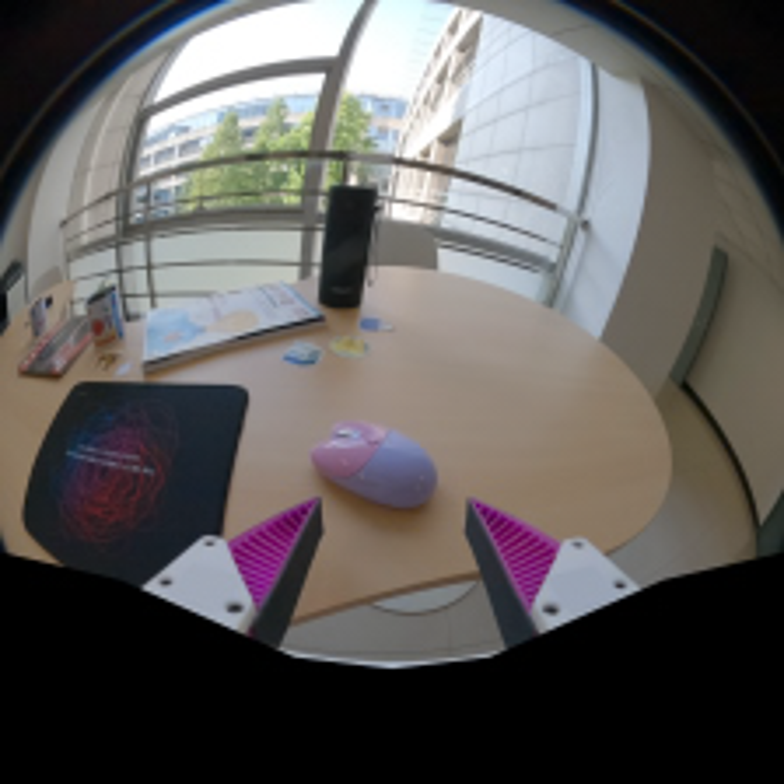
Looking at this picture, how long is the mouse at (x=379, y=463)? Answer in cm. around 8.7 cm
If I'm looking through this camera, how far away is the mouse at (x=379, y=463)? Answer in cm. I'd say 21.5 cm.
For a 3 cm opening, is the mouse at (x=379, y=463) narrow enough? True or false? false
